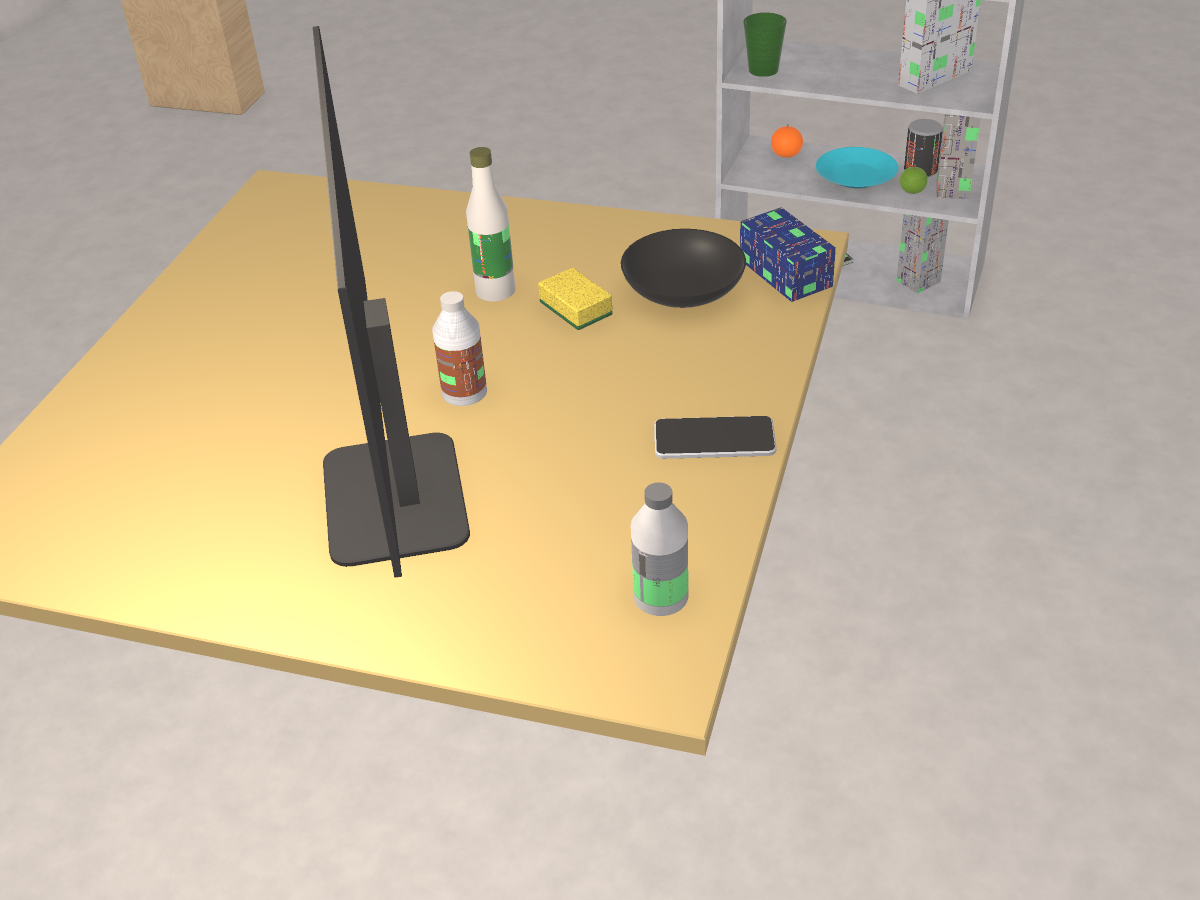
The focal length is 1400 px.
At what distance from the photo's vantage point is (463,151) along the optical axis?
12.612 ft

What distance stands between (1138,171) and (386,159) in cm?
197.6

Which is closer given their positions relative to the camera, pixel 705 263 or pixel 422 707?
pixel 705 263

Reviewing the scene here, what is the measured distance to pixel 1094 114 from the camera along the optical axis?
384.2 cm

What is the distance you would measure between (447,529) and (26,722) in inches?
42.92

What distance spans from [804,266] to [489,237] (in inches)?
17.95

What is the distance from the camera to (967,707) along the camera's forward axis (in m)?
2.303

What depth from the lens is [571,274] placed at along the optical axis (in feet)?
6.810

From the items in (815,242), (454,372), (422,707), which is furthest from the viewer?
(422,707)

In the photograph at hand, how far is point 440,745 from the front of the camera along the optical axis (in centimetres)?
229.2

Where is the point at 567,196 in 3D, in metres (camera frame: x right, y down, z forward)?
(-0.084, -0.655, 3.632)

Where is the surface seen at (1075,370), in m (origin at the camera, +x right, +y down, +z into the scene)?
(1.007, -0.168, 2.976)

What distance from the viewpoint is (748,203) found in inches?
140.29

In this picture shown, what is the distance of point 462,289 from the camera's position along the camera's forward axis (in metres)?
2.122

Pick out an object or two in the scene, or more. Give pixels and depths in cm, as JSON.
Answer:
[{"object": "box", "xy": [787, 254], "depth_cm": 202.8}, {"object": "sponge", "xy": [575, 298], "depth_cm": 202.7}]

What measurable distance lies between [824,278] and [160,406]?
0.962 m

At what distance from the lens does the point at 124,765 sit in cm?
229.0
